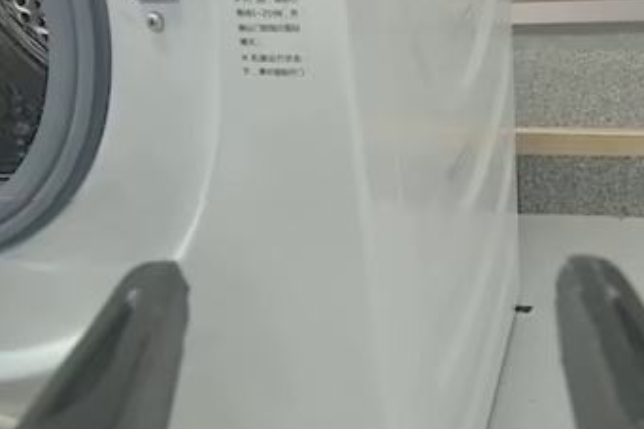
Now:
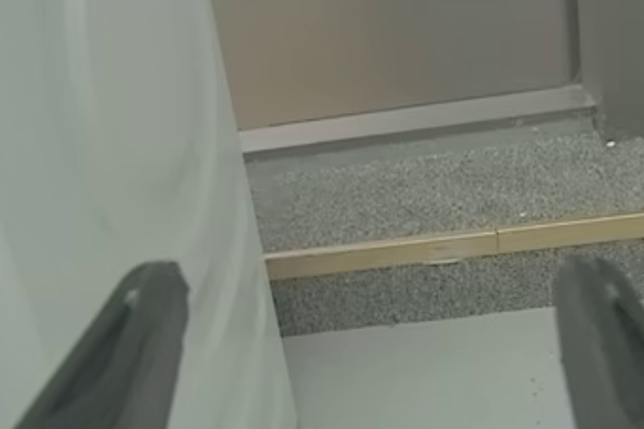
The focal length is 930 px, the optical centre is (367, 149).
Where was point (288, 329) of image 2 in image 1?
[520, 206]
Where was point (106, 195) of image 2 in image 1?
[417, 20]
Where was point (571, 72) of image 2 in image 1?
out of view
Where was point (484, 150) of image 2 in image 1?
out of view
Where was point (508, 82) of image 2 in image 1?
out of view
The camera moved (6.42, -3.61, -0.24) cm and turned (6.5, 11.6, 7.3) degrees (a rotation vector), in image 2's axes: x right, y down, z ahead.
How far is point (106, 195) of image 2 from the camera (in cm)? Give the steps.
Match in image 1: (417, 20)
Lens distortion: small
Corrected for the turn = (417, 20) rotated by (-6.5, -11.6, -7.3) degrees = (218, 132)
Disparity in x = 218 - 106 = 112 px
Pixels from centre = 218 - 367 = -149 px
Depth = (focal length · move right - pixels from centre · move ahead) / disparity = (930 · 6.42 - (-149) · (-0.24)) / 112 = (5970.6 - 35.76) / 112 = 5934.84 / 112 = 53.0 cm
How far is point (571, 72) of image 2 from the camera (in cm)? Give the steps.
Match in image 1: out of view, so can't triangulate
Depth by eye ≈ 143.2 cm
